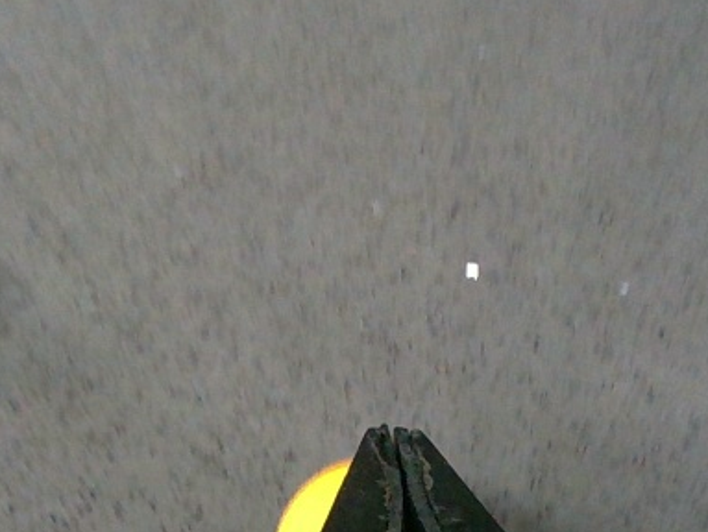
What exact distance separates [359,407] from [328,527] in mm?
167

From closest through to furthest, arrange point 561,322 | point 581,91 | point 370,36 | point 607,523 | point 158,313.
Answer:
point 607,523 → point 561,322 → point 158,313 → point 581,91 → point 370,36

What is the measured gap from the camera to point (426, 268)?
10.64 inches

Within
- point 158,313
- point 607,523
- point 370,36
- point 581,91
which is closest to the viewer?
point 607,523

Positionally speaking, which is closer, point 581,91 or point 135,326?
point 135,326

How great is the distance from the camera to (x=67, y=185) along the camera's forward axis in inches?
12.50

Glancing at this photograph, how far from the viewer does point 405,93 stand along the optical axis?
323 millimetres

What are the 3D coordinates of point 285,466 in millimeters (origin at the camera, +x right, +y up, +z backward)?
(-22, -64, -233)

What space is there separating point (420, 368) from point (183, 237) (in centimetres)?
11.1

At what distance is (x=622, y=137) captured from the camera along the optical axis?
0.963 feet

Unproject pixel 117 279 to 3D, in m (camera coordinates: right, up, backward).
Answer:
(-0.093, -0.006, -0.284)

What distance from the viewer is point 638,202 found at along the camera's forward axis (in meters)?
0.276

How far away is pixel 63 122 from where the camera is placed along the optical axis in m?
0.341

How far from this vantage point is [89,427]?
0.249 metres

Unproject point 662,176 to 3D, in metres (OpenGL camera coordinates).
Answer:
(0.114, 0.033, -0.281)

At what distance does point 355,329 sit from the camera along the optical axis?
0.259 meters

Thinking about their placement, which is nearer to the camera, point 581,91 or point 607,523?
point 607,523

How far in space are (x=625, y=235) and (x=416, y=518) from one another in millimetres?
213

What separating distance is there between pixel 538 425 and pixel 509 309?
1.69 inches

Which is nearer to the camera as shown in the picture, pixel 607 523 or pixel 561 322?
pixel 607 523

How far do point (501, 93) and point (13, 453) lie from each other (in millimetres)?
237

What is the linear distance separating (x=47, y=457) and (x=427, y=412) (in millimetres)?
130

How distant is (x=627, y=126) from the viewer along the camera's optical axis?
11.68 inches
